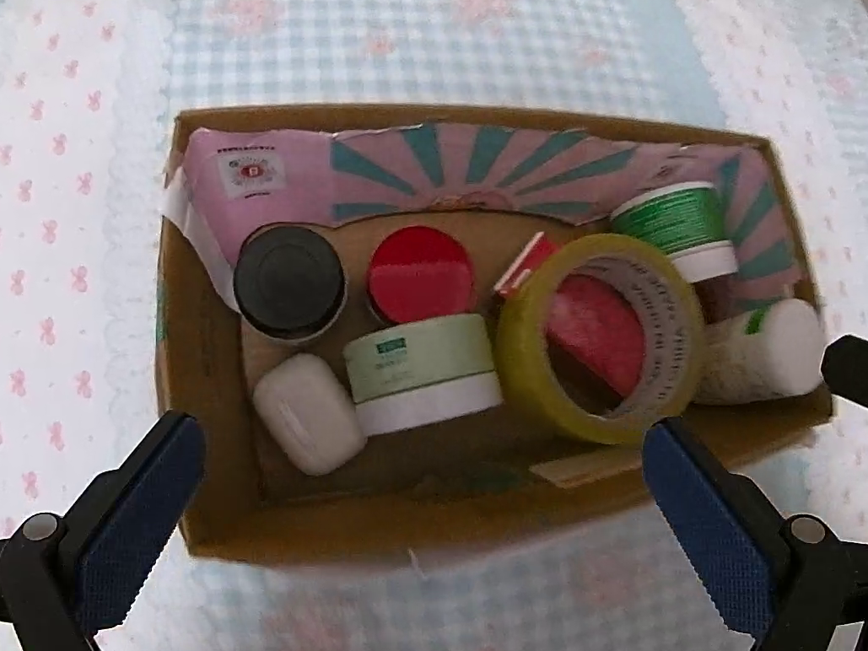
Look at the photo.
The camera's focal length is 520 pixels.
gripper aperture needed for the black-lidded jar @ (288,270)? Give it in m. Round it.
That'd be about 0.06m.
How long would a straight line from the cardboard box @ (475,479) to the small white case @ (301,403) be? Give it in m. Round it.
My estimate is 0.09m.
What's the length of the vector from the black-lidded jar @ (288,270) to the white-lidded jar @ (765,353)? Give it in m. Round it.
It's about 0.23m.
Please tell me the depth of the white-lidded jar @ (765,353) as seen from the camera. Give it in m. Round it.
It's roughly 0.21m from the lens.
